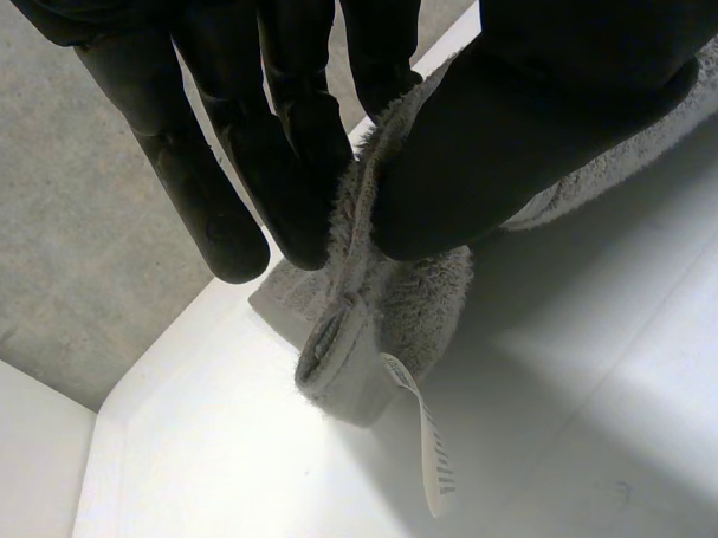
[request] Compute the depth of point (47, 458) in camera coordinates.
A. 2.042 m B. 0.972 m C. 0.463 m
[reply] C
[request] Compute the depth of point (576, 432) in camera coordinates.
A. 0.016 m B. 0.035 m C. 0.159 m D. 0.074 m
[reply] C
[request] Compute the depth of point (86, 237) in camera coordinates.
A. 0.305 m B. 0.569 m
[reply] B
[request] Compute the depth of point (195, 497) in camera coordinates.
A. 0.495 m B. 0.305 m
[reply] B
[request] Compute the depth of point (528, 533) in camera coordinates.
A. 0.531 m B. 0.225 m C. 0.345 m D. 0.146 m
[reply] D
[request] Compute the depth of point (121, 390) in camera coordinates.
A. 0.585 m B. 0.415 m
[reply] A
